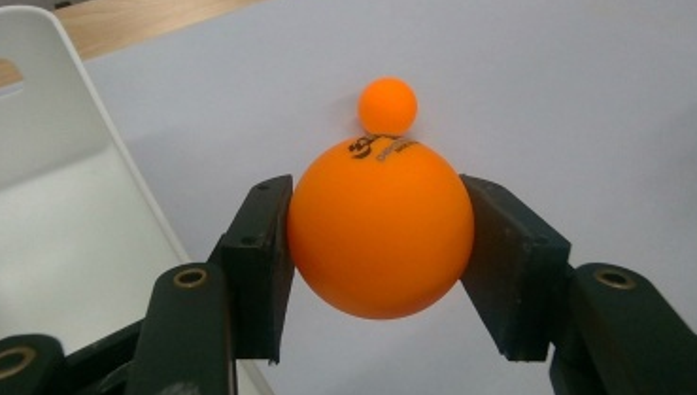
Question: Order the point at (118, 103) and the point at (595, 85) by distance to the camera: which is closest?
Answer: The point at (118, 103)

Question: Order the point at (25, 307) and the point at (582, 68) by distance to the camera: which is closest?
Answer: The point at (25, 307)

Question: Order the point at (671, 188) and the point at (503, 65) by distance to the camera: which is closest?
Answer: The point at (671, 188)

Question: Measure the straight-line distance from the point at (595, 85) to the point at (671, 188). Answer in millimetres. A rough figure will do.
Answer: 102 mm

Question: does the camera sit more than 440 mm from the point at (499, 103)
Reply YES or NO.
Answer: NO

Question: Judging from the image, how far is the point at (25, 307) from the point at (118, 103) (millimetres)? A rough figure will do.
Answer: 150 mm

